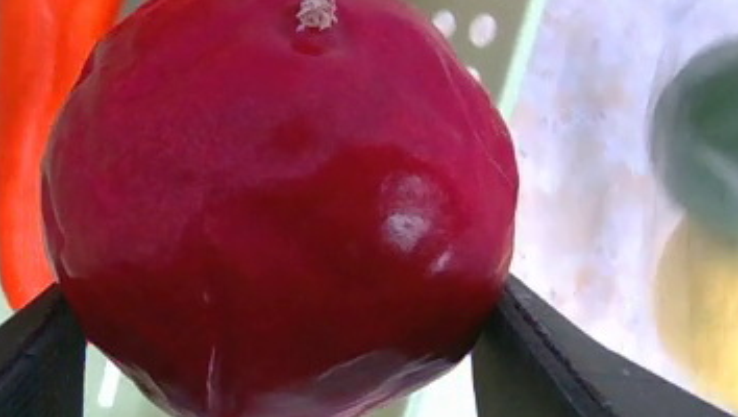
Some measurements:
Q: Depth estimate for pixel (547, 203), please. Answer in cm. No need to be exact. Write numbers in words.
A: Thirty-eight centimetres
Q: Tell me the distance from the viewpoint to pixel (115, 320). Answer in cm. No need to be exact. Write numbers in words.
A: Twelve centimetres
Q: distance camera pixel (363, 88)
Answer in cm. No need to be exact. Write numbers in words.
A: Eleven centimetres
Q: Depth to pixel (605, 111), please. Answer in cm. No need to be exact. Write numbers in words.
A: Thirty-nine centimetres
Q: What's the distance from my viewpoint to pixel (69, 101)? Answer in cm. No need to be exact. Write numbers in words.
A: Twelve centimetres
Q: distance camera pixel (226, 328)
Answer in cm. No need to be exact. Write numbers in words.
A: Eleven centimetres
